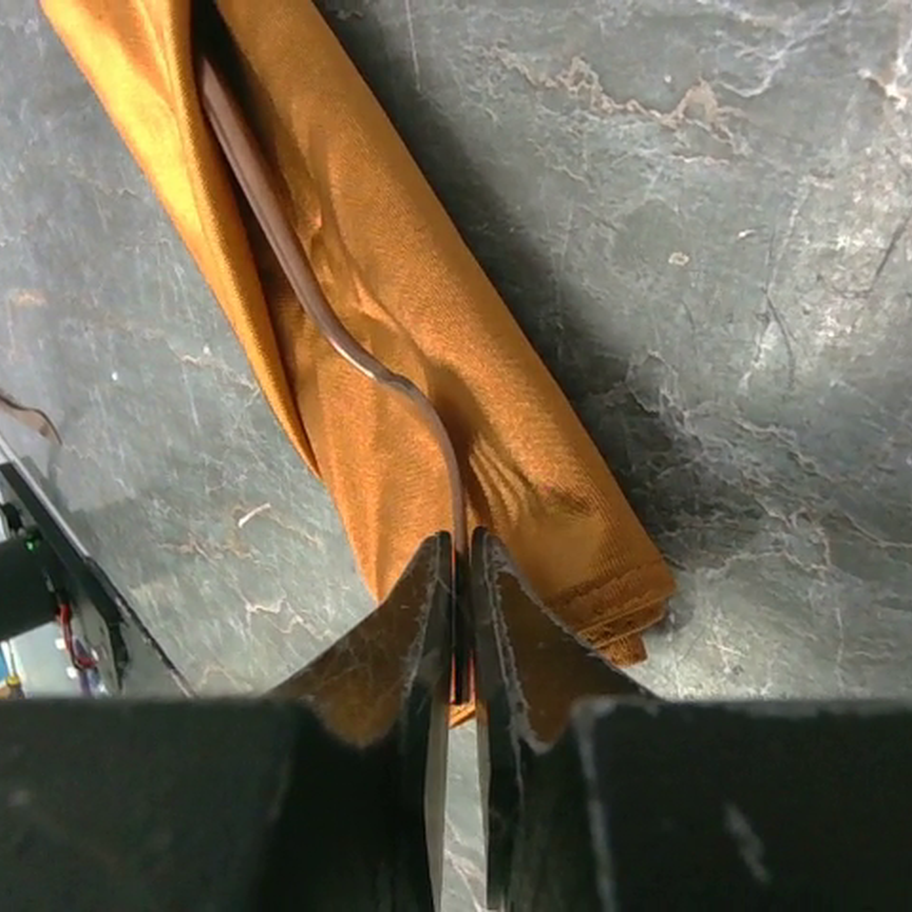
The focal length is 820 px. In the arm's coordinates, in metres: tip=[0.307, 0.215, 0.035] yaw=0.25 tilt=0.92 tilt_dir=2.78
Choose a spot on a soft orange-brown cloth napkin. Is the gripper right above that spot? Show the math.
Soft orange-brown cloth napkin: at (417, 303)
Spot straight below the gripper: (566, 502)
Gap right in the picture ~ -0.024 m
Gap up in the picture ~ 0.040 m
Picture right, in the arm's axes = (cos(yaw), sin(yaw)) = (cos(0.25), sin(0.25)) = (0.969, 0.247)
Picture up, in the arm's axes = (-sin(yaw), cos(yaw)) = (-0.247, 0.969)
Move = gap right * picture right + gap up * picture up = -0.024 * (0.969, 0.247) + 0.040 * (-0.247, 0.969) = (-0.033, 0.033) m
Goal = tip + move = (0.307, 0.215) + (-0.033, 0.033) = (0.274, 0.248) m
Distance to move = sqrt((-0.033)**2 + 0.033**2) = 0.047 m
Lined up (within 0.02 m)? 0.047 >= 0.02, so no
